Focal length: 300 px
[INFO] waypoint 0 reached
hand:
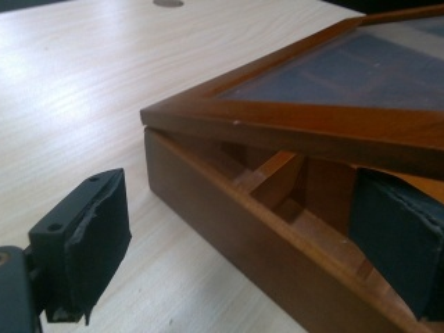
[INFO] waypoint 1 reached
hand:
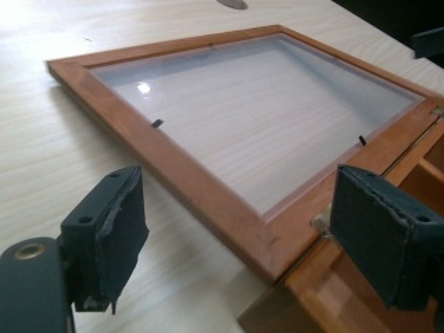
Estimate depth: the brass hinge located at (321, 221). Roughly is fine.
119 millimeters
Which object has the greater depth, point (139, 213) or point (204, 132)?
point (204, 132)
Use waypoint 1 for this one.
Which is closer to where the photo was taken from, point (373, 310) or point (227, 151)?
point (373, 310)
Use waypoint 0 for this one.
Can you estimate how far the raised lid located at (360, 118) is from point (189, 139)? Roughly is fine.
92 millimeters
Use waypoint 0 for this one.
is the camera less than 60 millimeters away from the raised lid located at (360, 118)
nope
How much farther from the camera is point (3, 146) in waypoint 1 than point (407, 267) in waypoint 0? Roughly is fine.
88 millimeters
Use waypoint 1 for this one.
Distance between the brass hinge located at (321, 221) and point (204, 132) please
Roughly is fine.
122 millimeters
